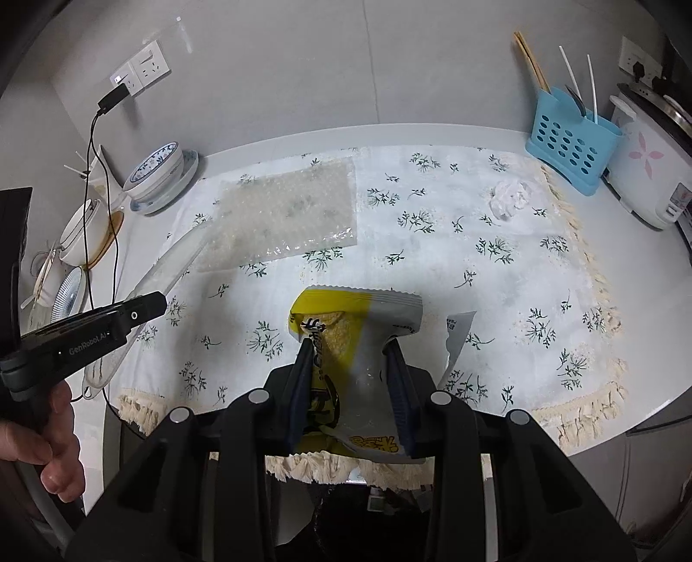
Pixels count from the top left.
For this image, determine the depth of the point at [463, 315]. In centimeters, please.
Depth: 23.9 cm.
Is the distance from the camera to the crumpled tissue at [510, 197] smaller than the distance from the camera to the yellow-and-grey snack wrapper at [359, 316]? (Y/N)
N
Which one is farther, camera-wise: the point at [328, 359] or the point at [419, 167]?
The point at [419, 167] is deeper.
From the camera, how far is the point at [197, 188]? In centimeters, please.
Approximately 41.0 cm.
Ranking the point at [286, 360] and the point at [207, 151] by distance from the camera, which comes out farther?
The point at [207, 151] is more distant.
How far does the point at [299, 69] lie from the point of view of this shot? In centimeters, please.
Maybe 34.8 cm.
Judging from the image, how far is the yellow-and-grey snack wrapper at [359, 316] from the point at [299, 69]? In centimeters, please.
Around 45.9 cm, point to point.
